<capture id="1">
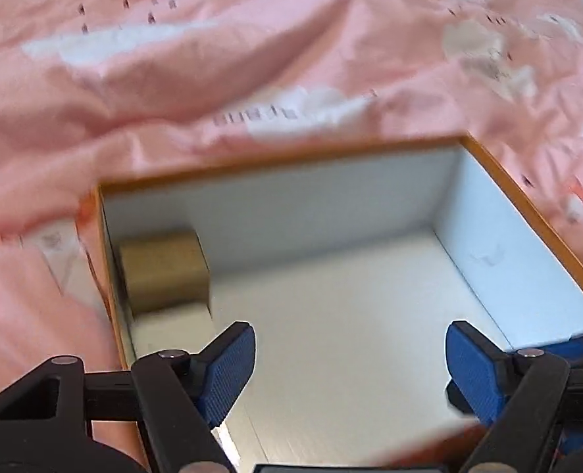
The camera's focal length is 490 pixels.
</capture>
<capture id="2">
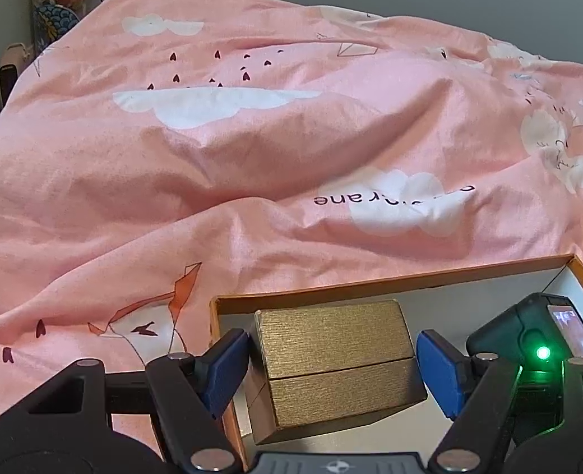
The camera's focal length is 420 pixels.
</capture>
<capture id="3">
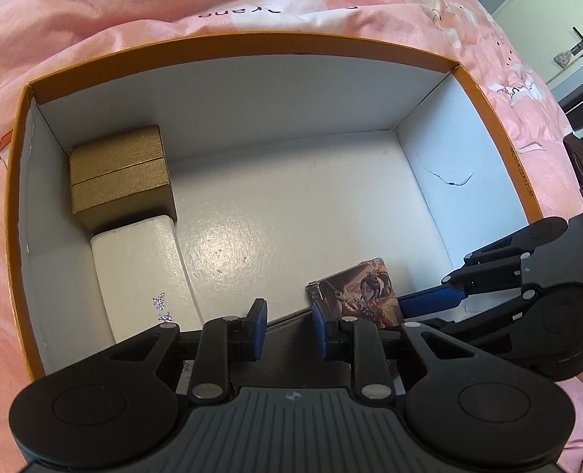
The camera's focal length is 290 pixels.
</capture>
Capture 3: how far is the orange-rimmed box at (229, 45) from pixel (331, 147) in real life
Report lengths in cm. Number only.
15.0
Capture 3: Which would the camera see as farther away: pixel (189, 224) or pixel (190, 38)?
pixel (189, 224)
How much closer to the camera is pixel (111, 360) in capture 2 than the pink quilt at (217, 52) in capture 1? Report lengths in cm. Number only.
22.8
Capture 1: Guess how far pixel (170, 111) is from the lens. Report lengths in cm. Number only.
47.7
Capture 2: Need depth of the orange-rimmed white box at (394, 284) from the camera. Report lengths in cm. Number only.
26.3
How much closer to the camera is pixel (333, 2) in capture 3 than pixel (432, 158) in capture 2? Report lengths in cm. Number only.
19.4
